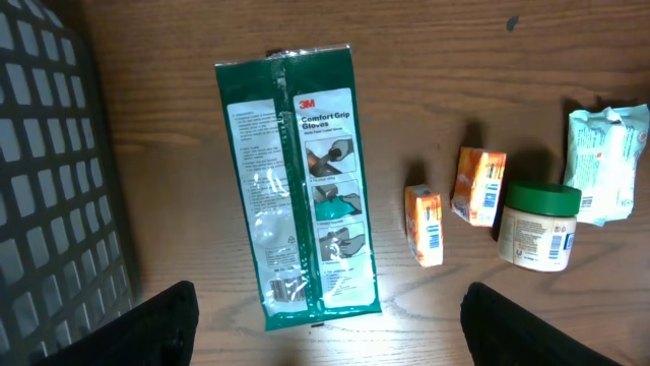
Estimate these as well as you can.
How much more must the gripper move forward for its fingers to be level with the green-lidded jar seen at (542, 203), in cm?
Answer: Roughly 20.7 cm
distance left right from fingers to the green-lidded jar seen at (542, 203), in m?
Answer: 0.209 m to the right
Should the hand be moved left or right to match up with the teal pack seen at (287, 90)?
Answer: Left
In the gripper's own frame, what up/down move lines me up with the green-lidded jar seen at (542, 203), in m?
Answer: 0.085 m down
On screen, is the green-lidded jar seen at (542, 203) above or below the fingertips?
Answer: Above
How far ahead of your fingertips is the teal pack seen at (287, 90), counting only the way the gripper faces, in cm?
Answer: Roughly 27.3 cm
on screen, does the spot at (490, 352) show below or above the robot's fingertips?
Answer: Below
